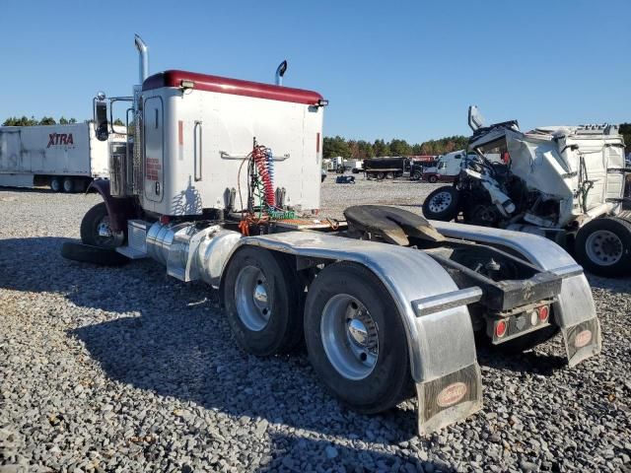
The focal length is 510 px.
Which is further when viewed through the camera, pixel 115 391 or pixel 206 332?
pixel 206 332

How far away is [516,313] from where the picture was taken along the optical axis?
3.74 m

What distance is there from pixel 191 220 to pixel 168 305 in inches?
53.6

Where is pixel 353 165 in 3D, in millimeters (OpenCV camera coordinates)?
(4884, -9198, 65938)

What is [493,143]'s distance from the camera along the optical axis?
10.7m

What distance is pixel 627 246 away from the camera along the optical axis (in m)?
7.90

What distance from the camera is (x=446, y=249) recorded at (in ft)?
15.3

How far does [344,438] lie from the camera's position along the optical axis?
3.27m

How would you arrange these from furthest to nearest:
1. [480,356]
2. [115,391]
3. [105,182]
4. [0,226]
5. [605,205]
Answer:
[0,226] > [605,205] > [105,182] > [480,356] > [115,391]

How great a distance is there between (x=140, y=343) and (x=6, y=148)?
27.4m

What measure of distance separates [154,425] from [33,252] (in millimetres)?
7020

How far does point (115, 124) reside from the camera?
26.4 feet

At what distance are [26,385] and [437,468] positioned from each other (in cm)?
303

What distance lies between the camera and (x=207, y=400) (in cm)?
374

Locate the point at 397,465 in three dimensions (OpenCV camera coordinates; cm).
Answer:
(48, 134, 299)

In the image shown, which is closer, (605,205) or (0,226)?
(605,205)

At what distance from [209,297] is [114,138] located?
3.69 metres

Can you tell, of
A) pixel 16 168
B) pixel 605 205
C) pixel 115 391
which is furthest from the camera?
pixel 16 168

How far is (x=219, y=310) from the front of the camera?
590 cm

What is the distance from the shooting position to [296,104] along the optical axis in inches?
280

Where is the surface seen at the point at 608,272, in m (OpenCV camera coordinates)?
(4.60, 0.56, 8.03)

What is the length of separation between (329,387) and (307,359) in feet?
2.70

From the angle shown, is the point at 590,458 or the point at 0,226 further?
the point at 0,226
